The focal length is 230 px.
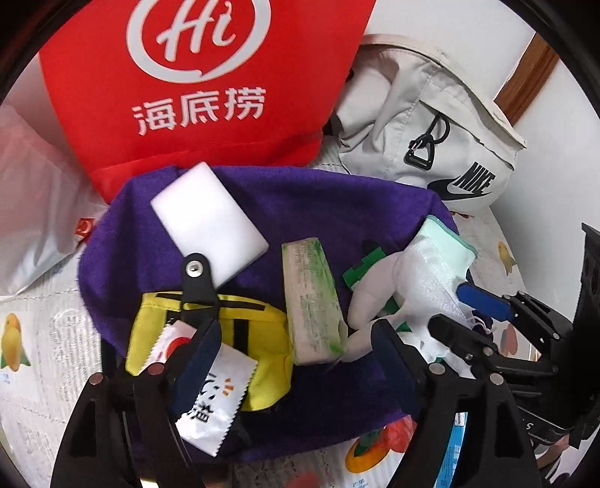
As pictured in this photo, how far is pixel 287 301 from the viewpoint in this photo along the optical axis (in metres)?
0.130

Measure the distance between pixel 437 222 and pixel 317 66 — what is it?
18.8cm

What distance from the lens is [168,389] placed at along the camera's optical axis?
0.063 metres

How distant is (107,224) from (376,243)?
0.240 meters

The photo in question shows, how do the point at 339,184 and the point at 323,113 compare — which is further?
the point at 339,184

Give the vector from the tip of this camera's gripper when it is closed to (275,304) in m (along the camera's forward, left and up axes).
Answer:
(0.042, 0.016, 0.002)

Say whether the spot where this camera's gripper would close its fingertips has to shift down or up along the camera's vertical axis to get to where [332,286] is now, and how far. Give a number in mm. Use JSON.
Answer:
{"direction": "up", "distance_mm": 20}

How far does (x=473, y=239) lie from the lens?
0.283 meters

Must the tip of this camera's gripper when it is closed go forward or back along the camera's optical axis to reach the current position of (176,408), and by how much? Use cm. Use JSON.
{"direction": "back", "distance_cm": 7.1}

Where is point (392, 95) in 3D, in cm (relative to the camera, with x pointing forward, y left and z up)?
(15.6, -8.7, 15.0)

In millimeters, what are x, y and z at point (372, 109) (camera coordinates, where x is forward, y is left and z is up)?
(179, -73, 147)

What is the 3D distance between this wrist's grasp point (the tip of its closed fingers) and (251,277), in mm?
62

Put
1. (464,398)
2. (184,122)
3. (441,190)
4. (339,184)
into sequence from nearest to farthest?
1. (464,398)
2. (184,122)
3. (339,184)
4. (441,190)

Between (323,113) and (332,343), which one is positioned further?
(323,113)

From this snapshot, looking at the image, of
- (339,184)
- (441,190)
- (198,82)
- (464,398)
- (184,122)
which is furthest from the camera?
(441,190)

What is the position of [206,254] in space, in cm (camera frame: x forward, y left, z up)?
(13.9, 5.7, 0.4)

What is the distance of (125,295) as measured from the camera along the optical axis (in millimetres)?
129

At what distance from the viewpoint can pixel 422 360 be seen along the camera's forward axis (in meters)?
0.076

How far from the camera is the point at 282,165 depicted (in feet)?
0.692

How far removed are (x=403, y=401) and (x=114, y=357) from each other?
16.2cm

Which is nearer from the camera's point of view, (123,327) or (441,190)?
(123,327)

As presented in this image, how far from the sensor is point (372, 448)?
141 mm

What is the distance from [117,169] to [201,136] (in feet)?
0.266

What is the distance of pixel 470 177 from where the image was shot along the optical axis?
20.8 cm

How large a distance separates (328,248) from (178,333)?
0.141 meters

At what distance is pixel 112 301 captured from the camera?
0.116 metres

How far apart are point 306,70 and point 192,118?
89mm
